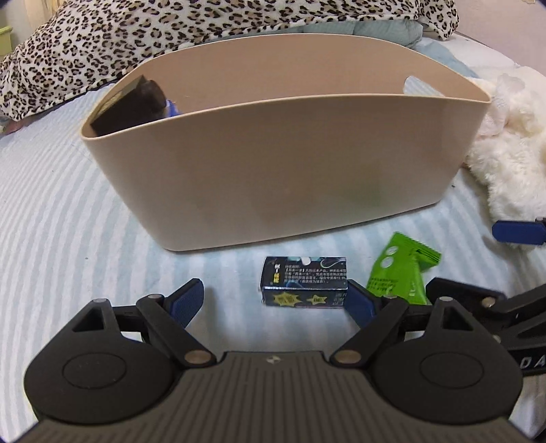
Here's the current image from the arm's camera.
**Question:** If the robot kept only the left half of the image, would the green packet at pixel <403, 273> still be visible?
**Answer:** no

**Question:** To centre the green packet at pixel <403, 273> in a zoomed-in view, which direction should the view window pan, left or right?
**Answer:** right

